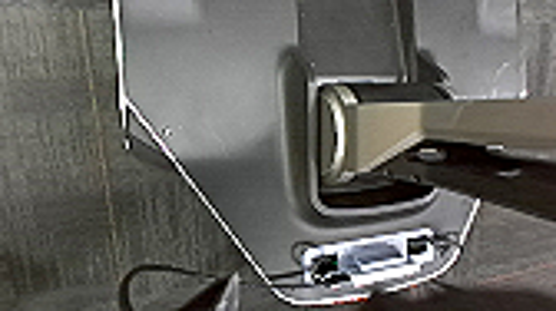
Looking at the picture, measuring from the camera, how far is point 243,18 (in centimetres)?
38.3

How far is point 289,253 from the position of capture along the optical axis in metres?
0.410

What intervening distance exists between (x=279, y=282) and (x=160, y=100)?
0.284 meters

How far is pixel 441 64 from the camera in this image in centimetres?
47.4

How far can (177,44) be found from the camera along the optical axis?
0.361 meters

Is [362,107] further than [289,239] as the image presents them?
No

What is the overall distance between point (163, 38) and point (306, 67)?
0.176 metres

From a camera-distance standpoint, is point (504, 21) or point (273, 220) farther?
point (504, 21)

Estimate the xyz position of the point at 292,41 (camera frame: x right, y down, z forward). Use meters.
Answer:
(0.026, -0.166, 0.402)

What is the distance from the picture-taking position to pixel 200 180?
374 millimetres

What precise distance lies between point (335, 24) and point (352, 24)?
2.9cm

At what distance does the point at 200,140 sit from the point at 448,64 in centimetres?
41.1

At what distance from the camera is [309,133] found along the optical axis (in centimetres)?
37.0

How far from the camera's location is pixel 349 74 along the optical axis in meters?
0.454

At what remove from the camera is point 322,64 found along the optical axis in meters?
0.443

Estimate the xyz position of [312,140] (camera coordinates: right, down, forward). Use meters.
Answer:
(0.048, -0.029, 0.372)

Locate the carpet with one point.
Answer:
(57, 167)

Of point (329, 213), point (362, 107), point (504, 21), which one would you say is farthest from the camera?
point (504, 21)
